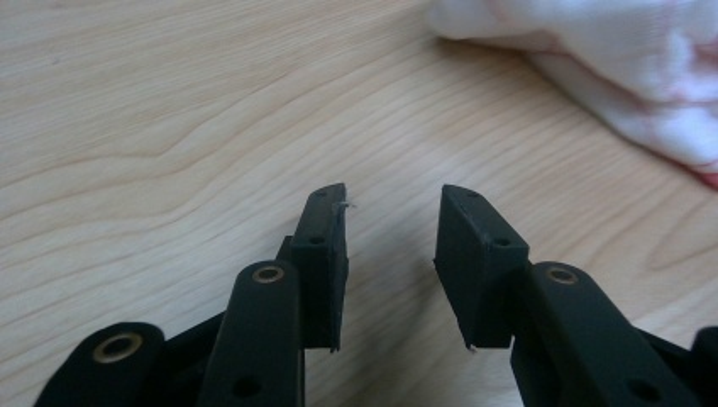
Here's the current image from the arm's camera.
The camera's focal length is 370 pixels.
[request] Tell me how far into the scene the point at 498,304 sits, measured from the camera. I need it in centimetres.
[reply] 7.3
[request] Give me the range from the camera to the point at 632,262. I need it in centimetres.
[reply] 11.3
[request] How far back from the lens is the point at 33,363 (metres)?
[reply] 0.098
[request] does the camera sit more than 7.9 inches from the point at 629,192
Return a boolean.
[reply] false
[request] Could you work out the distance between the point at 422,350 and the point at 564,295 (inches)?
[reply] 1.9
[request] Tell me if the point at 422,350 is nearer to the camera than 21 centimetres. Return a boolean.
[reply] true
